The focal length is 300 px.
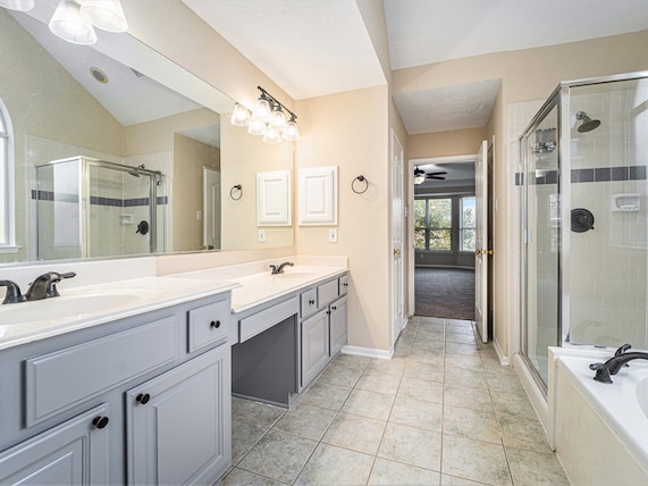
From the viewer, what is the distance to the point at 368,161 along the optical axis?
2.59 meters

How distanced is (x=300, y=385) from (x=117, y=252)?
1268 millimetres

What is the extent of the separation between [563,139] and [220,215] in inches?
86.6

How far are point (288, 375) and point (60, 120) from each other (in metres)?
1.69

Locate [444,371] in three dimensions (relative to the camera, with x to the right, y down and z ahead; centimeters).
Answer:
(97, 103, 234)

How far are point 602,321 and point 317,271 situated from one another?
2.17 metres

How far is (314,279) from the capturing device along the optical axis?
6.77 feet

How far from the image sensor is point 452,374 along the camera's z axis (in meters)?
2.29

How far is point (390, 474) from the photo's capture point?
135 cm

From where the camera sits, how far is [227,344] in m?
1.32

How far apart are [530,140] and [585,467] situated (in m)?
2.06

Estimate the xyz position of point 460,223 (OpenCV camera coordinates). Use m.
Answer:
(4.01, -0.58, 8.50)

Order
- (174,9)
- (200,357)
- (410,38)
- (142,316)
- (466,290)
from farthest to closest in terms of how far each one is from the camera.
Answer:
1. (466,290)
2. (410,38)
3. (174,9)
4. (200,357)
5. (142,316)

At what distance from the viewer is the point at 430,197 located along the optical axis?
8.67 meters

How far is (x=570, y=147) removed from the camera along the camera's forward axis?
1797 millimetres

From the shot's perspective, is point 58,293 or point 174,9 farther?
point 174,9

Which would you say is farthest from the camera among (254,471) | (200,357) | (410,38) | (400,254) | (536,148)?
(400,254)

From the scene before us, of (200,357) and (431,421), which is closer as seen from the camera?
(200,357)

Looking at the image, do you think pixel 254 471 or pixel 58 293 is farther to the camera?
pixel 254 471

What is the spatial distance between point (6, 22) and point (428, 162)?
145 inches

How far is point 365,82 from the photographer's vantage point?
8.26 feet

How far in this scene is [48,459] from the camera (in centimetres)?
76

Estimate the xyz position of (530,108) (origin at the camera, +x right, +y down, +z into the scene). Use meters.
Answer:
(1.71, -1.11, 2.37)
